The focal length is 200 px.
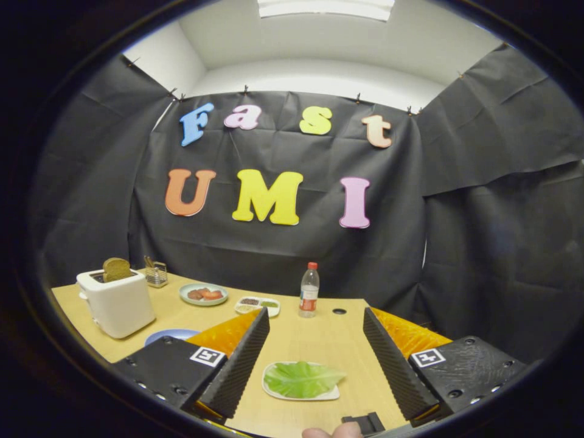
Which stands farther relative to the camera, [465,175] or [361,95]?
[361,95]

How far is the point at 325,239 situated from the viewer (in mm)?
987

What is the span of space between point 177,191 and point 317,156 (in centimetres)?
86.1

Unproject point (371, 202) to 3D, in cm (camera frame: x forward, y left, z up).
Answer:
(97.6, -41.7, 10.4)

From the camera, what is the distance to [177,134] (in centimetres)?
106.0

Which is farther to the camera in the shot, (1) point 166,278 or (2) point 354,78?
(2) point 354,78

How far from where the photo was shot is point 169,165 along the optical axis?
1.037 m

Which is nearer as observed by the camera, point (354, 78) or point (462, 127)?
point (462, 127)

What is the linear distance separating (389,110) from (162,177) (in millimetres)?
1562

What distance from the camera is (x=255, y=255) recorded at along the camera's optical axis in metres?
0.986

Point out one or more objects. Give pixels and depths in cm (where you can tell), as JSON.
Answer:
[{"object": "small wire holder", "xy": [156, 274]}, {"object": "shallow white divided tray", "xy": [258, 305]}, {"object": "blue plate", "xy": [172, 333]}, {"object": "white toaster", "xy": [115, 302]}, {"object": "table", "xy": [319, 340], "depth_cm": 44.8}, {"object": "small dark clip", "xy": [363, 423]}]

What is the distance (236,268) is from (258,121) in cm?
98.1

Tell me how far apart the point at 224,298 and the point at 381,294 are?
807mm

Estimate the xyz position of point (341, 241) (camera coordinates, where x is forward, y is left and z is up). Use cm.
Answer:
(98.6, -25.4, -13.6)

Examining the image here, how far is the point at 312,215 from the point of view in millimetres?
1008

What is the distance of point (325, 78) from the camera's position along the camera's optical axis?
1.055 m

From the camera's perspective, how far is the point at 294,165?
1.040m

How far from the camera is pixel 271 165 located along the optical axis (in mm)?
1043
